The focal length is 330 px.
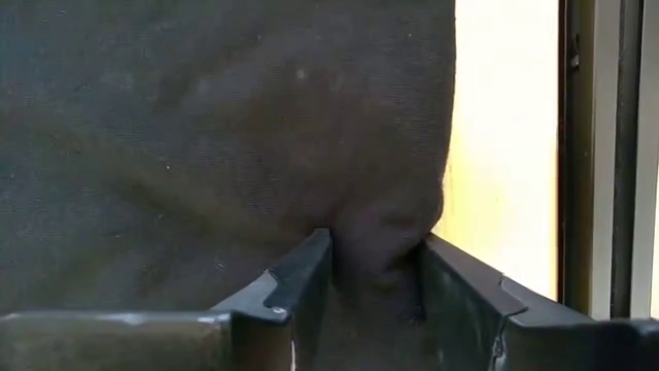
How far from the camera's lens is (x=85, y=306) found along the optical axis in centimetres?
10.7

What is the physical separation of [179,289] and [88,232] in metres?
0.03

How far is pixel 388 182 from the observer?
97 millimetres

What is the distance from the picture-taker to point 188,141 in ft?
0.32

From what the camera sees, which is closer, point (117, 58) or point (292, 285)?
point (292, 285)

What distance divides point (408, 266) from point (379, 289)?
11 millimetres

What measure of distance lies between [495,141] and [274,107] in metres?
0.07

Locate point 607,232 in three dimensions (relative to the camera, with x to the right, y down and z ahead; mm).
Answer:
(91, 14, 109)

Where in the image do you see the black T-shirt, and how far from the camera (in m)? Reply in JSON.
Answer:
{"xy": [376, 221], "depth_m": 0.098}

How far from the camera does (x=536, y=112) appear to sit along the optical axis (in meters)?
0.10

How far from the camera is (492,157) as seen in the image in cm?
10.4

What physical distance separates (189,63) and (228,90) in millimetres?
13

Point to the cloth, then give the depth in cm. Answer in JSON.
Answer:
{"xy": [376, 242], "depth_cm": 9.8}

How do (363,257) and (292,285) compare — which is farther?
(363,257)

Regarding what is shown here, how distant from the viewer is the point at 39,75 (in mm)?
95

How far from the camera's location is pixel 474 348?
68 millimetres

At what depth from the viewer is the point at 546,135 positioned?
104 mm

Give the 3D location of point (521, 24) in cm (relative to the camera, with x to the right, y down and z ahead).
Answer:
(5.6, -4.9, 9.7)

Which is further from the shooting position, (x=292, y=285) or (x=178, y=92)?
(x=178, y=92)
